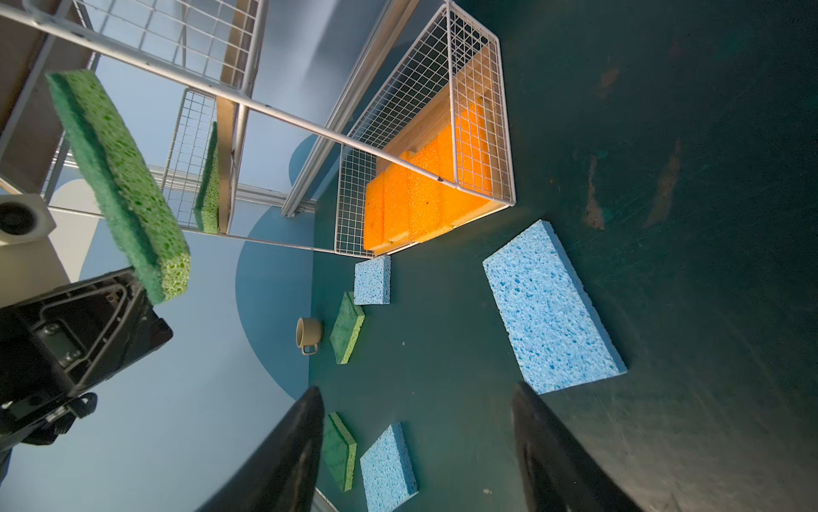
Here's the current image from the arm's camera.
### sideways + vertical offset from gripper axis to the light blue sponge at (390,486)
A: 2.7 cm right and 35.4 cm down B: 2.7 cm right and 35.4 cm up C: 2.7 cm left and 35.4 cm up D: 2.7 cm left and 35.4 cm down
D

### Please say distance from gripper finger tip until the green sponge at (146,231).
A: 29.8 cm B: 17.4 cm C: 10.2 cm D: 51.0 cm
B

### Along the gripper's pointing direction, would the light blue sponge at (390,486) lie beyond a 35 cm advance?
A: Yes B: No
B

